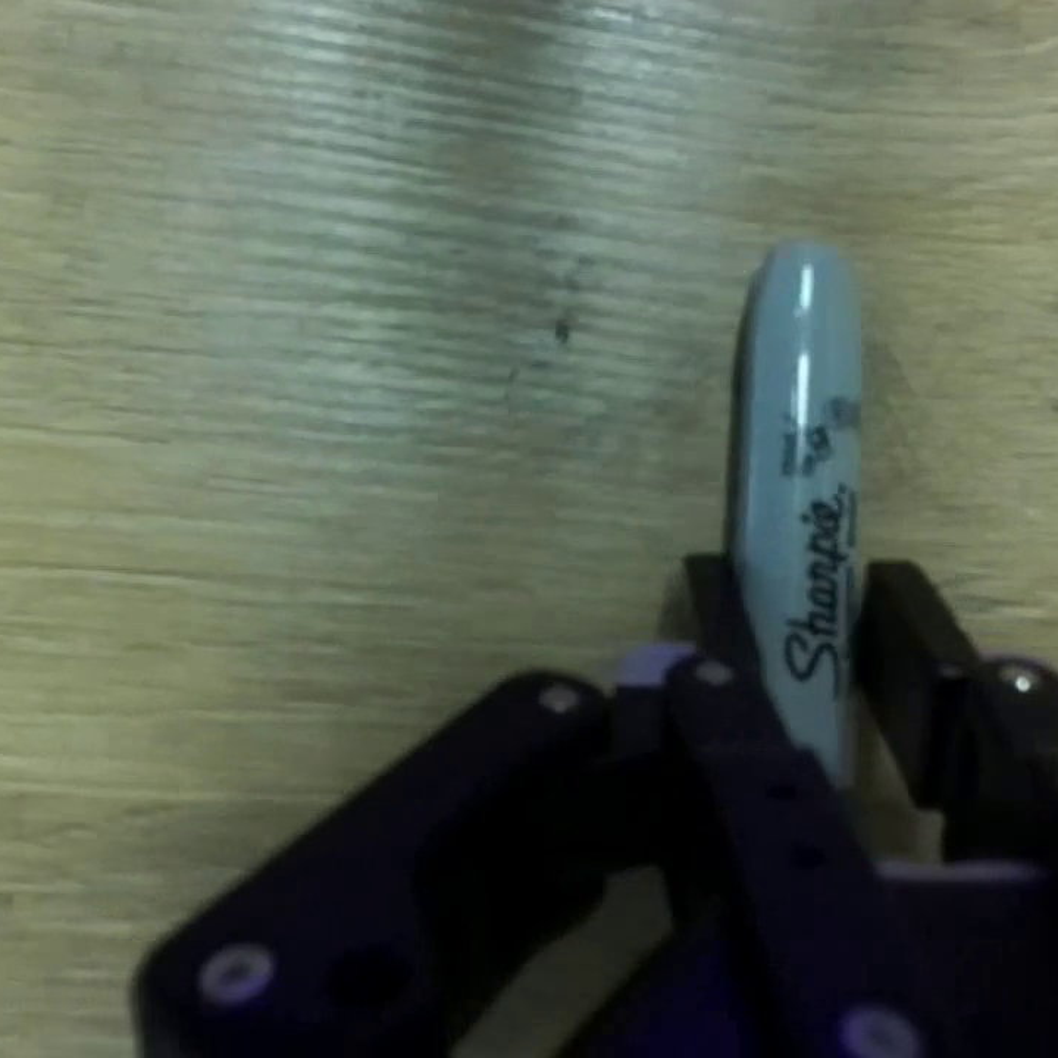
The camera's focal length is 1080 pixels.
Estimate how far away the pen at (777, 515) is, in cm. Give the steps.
Actual size ≈ 2.0 cm
Endpoints: (729, 515), (857, 516)
Apparent size = √((857 − 729)² + (516 − 515)²) = 128 px
Distance from the camera = focal length × actual size ÷ apparent size = 1080 × 2.0 ÷ 128 = 16.9 cm
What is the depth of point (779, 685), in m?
0.163
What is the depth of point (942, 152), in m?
0.196
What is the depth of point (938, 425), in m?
0.194
